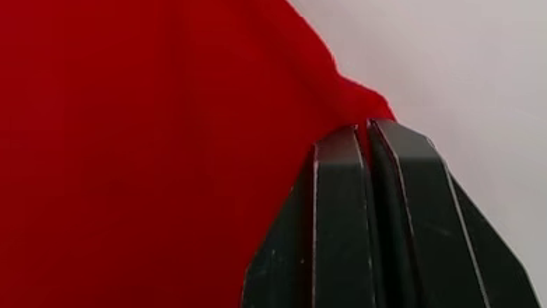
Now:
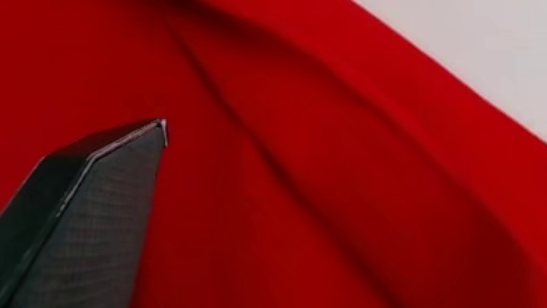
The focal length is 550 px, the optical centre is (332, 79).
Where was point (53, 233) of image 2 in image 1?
on the gripper
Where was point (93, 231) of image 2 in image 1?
on the gripper
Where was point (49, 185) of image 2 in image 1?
on the gripper
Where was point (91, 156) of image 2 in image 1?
on the gripper
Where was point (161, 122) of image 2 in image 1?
on the gripper
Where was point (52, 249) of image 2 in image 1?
on the gripper
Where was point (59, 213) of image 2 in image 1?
on the gripper
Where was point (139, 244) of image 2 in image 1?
on the gripper
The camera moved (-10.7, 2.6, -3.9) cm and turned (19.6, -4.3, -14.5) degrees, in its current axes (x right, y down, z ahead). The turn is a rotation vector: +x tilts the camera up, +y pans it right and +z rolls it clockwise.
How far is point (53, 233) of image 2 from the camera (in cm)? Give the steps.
Same point in image 1: it moves with the camera, so can't triangulate
Depth ≈ 6.2 cm
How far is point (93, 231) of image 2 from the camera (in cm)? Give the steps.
Same point in image 1: it moves with the camera, so can't triangulate
Depth ≈ 7.1 cm
